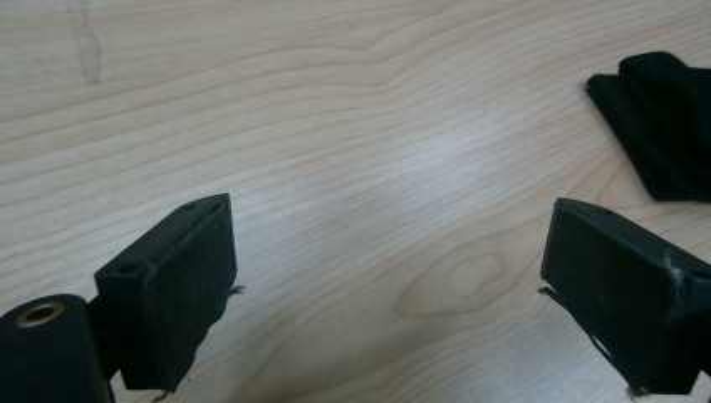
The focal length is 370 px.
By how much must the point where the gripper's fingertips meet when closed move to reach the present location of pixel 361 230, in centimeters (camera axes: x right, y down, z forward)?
(-0.8, 0.3, 2.1)

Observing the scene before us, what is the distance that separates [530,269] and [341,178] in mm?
79

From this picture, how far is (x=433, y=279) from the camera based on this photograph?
0.13 meters

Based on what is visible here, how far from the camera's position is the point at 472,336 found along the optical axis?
12.0cm

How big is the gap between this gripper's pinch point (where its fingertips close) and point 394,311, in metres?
0.03

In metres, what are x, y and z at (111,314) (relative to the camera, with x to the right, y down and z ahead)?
(-0.042, 0.019, 0.062)

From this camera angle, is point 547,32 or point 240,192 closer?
point 240,192

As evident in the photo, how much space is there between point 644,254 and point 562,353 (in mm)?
70

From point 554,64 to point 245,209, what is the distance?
0.17 m

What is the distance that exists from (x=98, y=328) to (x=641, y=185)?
0.645 feet

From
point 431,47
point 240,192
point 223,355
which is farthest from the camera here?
point 431,47

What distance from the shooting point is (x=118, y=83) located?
156mm

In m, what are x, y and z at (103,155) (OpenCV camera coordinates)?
(-0.097, -0.018, 0.138)

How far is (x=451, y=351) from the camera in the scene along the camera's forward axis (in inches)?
4.60

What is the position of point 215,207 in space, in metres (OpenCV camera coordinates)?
(-0.034, 0.001, 0.088)

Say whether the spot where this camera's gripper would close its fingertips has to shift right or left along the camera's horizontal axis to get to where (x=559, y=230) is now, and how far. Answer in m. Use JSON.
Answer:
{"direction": "right", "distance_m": 0.040}

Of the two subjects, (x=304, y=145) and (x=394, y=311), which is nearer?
(x=394, y=311)

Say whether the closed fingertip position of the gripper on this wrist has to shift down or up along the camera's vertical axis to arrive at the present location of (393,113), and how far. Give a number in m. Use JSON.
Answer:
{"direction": "up", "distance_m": 0.047}

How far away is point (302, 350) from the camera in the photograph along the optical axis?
4.43 inches

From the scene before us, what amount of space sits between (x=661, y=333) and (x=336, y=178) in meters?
0.11

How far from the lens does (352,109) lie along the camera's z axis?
162mm

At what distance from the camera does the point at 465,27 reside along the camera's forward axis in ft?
0.65

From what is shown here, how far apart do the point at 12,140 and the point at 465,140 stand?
0.18 m

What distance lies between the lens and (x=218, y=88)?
160 millimetres

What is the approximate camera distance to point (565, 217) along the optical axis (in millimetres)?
86

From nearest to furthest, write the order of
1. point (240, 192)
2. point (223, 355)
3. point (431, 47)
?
point (223, 355) → point (240, 192) → point (431, 47)

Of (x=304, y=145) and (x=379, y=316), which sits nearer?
(x=379, y=316)
